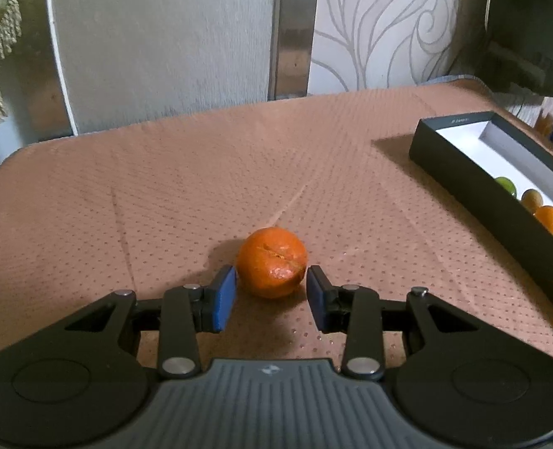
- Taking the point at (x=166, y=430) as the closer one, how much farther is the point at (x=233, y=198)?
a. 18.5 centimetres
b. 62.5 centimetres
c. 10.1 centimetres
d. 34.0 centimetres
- a. 18.5 centimetres
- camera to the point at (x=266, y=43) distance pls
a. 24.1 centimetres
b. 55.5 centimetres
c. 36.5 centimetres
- c. 36.5 centimetres
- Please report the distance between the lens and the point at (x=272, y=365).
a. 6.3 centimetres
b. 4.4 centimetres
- a. 6.3 centimetres
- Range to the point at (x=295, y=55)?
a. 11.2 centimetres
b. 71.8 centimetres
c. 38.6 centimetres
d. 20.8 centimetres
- c. 38.6 centimetres
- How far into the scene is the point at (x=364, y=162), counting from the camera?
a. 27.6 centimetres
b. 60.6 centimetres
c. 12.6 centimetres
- a. 27.6 centimetres
